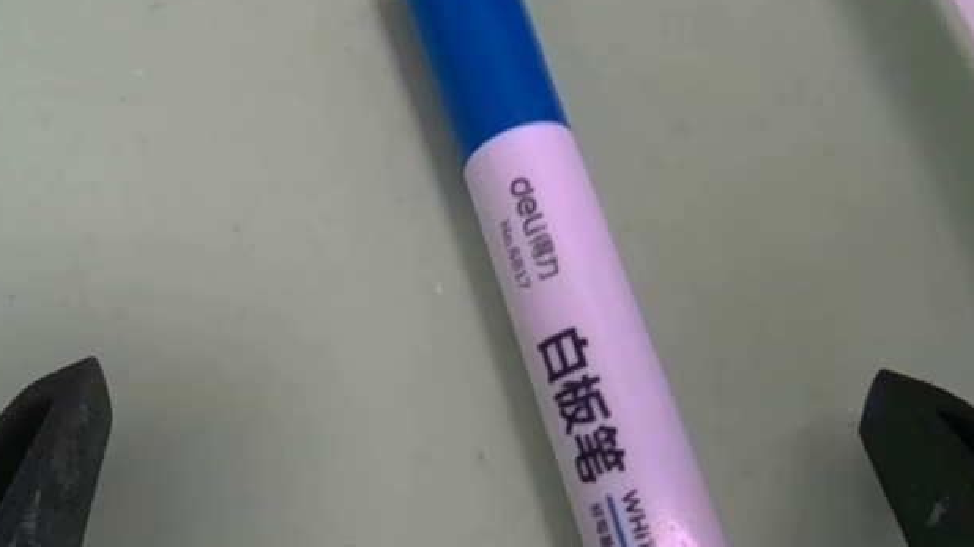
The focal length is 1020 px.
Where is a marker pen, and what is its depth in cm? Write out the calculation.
Position in the image: (642, 514)
Endpoints: (558, 463), (681, 422)
Apparent span = √((681 − 558)² + (463 − 422)²) = 130 px
Actual span ≈ 1.5 cm
Depth = focal length × actual span / apparent span = 1020 × 1.5 / 130 = 11.8 cm
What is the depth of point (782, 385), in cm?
13.6
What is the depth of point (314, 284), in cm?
14.3
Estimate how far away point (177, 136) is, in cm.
15.2
